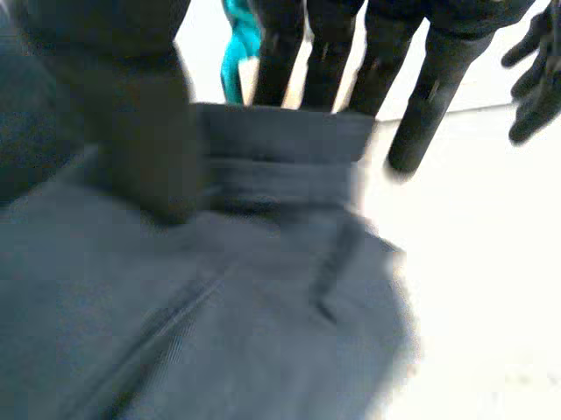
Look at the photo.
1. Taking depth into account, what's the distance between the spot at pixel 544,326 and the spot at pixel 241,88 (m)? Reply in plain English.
The actual distance between the spot at pixel 544,326 and the spot at pixel 241,88 is close to 0.604 meters.
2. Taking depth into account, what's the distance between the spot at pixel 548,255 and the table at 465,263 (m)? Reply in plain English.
The actual distance between the spot at pixel 548,255 and the table at 465,263 is close to 0.138 meters.
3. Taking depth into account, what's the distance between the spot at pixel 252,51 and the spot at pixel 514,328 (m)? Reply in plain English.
The actual distance between the spot at pixel 252,51 and the spot at pixel 514,328 is close to 0.597 meters.
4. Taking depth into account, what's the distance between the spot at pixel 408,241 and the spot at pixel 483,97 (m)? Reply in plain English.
The actual distance between the spot at pixel 408,241 and the spot at pixel 483,97 is close to 0.411 meters.
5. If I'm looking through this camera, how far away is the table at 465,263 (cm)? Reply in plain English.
The depth of the table at 465,263 is 64.5 centimeters.
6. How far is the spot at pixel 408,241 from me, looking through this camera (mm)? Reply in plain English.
In camera coordinates, the spot at pixel 408,241 has a depth of 699 millimeters.
